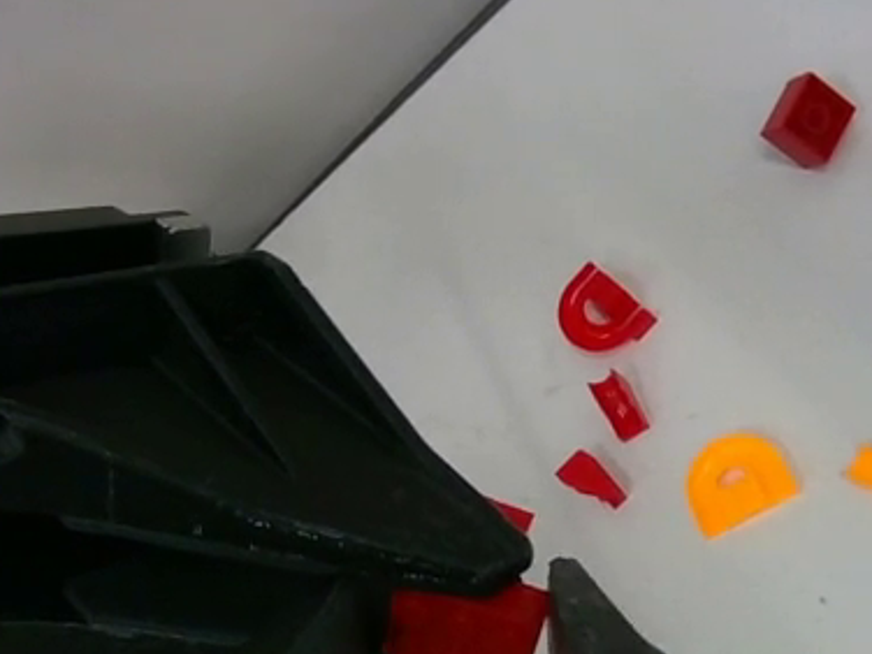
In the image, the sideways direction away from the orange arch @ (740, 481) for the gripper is left.
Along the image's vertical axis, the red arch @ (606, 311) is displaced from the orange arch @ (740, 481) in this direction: up.
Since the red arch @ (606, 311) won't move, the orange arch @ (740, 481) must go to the left in the image to meet it.
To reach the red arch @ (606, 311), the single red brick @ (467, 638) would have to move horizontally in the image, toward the right.
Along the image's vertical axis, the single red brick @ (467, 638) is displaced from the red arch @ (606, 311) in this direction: down.
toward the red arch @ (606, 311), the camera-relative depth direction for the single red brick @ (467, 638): farther
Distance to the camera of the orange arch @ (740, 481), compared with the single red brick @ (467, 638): farther.
